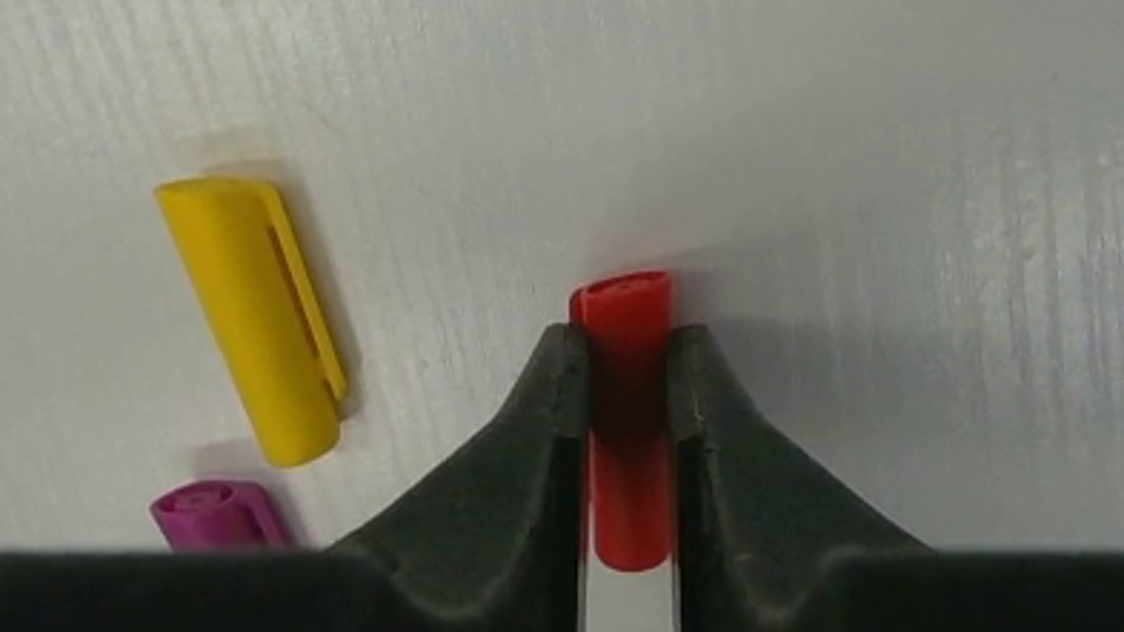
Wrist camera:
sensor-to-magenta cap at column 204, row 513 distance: 15.9 cm
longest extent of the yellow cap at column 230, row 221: 4.0 cm
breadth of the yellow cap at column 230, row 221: 1.4 cm
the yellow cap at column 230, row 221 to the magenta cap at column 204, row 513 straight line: 4.4 cm
